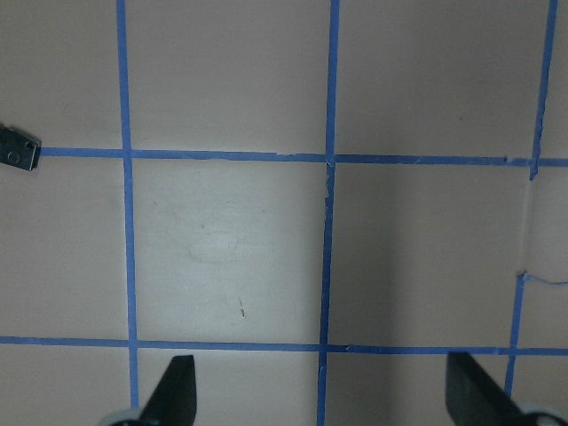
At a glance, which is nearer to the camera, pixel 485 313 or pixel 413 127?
pixel 413 127

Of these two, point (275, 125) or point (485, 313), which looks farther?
point (485, 313)

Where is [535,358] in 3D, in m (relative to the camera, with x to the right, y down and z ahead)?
(0.319, 0.184, 0.524)

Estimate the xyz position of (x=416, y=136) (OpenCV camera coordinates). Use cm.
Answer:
(15.2, -9.2, 48.2)

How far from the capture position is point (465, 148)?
1.587 feet

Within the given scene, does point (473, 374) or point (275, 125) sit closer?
point (473, 374)

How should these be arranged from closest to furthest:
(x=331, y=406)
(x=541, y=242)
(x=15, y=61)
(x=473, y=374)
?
(x=473, y=374), (x=15, y=61), (x=541, y=242), (x=331, y=406)

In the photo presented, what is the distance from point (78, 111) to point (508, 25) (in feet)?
1.642

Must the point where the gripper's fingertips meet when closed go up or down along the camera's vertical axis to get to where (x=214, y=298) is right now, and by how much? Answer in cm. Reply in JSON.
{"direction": "down", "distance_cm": 4.7}

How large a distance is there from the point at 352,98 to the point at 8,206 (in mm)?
431

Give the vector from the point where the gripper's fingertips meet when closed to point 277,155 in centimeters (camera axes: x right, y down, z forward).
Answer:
(-2.3, -12.7, 32.5)

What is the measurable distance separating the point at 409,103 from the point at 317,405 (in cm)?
39.5

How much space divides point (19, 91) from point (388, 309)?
50.9cm

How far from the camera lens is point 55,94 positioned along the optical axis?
47.5 centimetres

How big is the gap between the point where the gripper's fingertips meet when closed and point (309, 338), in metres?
0.374

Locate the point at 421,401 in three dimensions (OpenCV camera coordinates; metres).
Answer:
(0.175, 0.243, 0.534)

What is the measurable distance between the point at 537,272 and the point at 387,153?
0.239 metres

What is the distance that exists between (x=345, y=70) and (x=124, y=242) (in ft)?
1.092

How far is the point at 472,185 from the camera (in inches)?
19.31

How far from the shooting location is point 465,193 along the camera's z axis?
492 millimetres

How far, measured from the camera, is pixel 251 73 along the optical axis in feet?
1.545

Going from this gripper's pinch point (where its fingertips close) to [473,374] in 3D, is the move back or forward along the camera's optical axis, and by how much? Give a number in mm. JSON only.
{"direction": "back", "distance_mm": 34}

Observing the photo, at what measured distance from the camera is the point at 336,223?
19.61 inches

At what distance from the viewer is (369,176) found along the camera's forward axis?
0.489 metres

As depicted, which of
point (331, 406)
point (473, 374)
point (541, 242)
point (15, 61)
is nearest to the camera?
point (473, 374)

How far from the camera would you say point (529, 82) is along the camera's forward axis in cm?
47.2

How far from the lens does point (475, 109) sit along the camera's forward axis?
0.477 m
